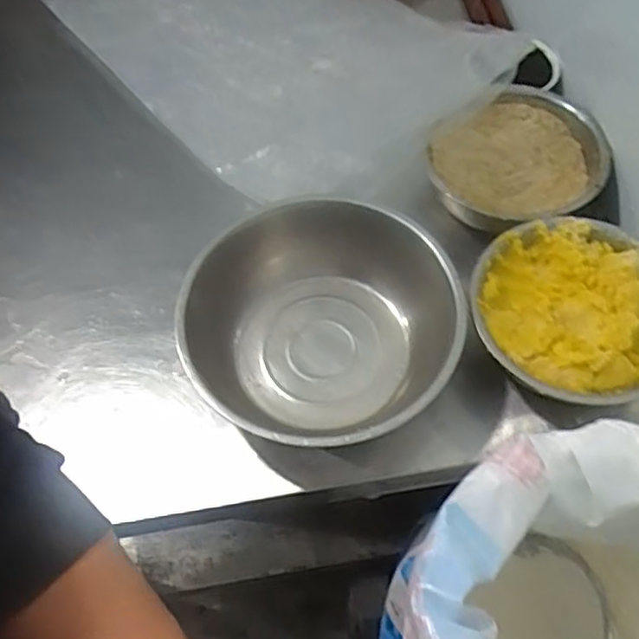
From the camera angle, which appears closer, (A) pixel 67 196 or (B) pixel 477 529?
(B) pixel 477 529

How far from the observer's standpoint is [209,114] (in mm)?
901

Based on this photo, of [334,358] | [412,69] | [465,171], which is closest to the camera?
[334,358]

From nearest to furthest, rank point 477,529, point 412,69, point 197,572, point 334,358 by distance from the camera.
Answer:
point 477,529 → point 334,358 → point 412,69 → point 197,572

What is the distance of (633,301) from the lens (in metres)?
0.65

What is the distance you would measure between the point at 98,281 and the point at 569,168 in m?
0.58

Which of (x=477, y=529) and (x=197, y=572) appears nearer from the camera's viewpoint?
(x=477, y=529)

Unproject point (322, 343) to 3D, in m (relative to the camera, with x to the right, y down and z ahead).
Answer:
(0.003, 0.026, 0.733)

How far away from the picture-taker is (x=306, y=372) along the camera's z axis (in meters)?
0.72

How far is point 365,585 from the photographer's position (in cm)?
126.6

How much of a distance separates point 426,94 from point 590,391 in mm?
622

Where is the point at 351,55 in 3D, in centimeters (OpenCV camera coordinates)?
(4.9, -39.6, 102.2)

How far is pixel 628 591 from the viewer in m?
0.76

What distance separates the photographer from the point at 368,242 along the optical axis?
732mm

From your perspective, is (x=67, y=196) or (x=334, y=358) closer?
(x=334, y=358)

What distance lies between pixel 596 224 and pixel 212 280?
1.335ft

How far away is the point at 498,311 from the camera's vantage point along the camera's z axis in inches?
27.04

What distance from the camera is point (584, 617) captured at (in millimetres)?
823

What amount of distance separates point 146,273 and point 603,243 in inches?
19.75

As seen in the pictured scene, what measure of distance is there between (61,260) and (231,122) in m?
0.28

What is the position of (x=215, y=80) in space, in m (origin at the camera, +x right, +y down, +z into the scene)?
(-0.142, -0.325, 0.929)

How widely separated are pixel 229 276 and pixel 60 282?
0.689 ft

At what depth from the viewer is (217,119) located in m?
0.89
